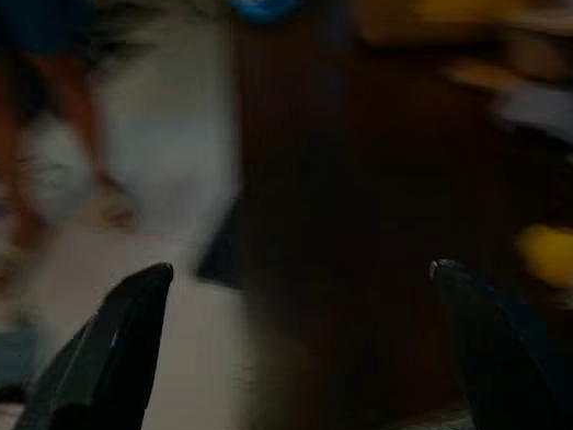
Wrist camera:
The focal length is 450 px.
Who is nearer to the camera, the point at <45, 387> or the point at <321, 387>? The point at <45, 387>.
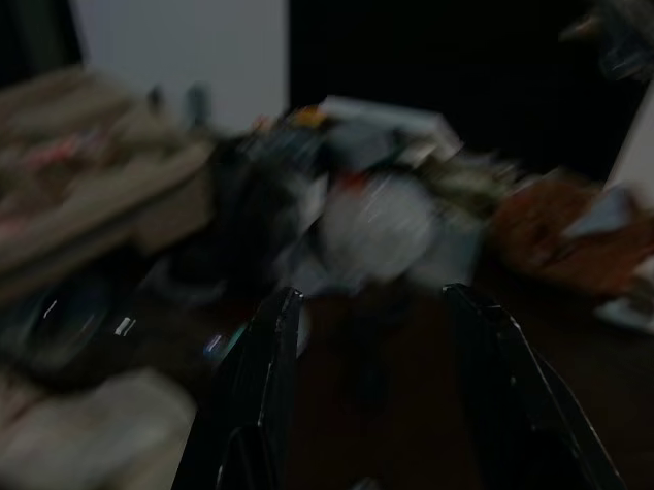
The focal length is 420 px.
Who is nearer to the camera, the point at <3, 435> or the point at <181, 258>? The point at <3, 435>.
